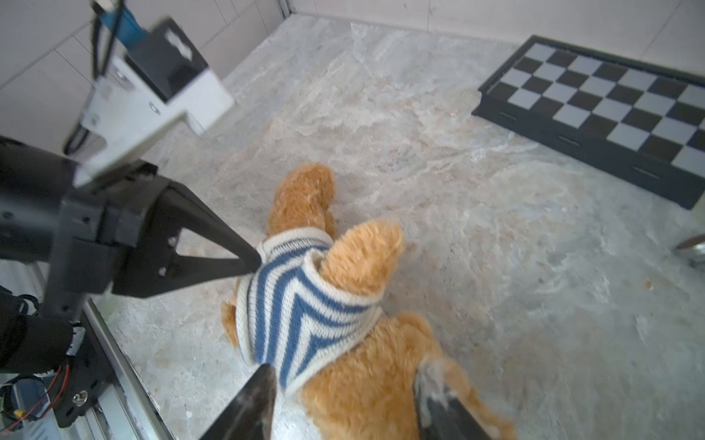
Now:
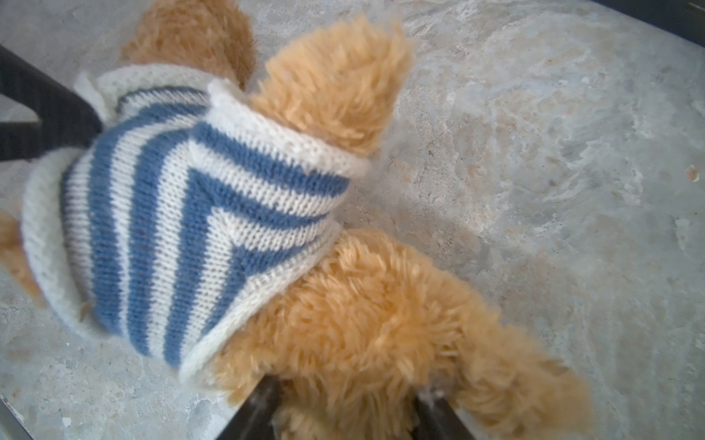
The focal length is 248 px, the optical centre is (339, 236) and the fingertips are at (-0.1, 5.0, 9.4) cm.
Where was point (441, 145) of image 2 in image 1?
[459, 246]
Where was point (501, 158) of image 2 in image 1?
[503, 259]
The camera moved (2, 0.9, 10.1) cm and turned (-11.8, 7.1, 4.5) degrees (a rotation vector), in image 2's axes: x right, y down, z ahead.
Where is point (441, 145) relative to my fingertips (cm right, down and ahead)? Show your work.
Match in image 1: (459, 246)
Lens distortion: small, but non-square pixels can throw off triangulation
Estimated depth ≈ 20.1 cm
Right of the camera ≈ 8.3 cm
Down from the camera ≈ -6.9 cm
From the fingertips = (right, down, depth) - fingertips = (8.3, -6.9, 20.1) - (-0.1, 5.0, 9.4) = (8.4, -11.9, 10.7) cm
Between the fingers? no
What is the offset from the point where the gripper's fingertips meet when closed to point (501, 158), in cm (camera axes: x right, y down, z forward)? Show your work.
Match in image 1: (503, 259)
Lens distortion: small
Corrected for the turn = (503, 259) rotated by (11.8, -7.1, -4.5) degrees = (462, 197)
Shift in x = 462 - 501 = -39 px
Pixels from centre = 462 - 339 = 123 px
Depth = (focal length * move right - pixels from centre * move ahead) / shift = (248 * 2 - 123 * 10.1) / (-39) = (496 - 1242.3) / (-39) = -746.3 / (-39) = 19.1 cm
Right of the camera ≈ 12.6 cm
Down from the camera ≈ -5.7 cm
From the fingertips = (right, down, depth) - fingertips = (12.6, -5.7, 19.1) - (-0.1, 5.0, 9.4) = (12.7, -10.7, 9.7) cm
Between the fingers? no
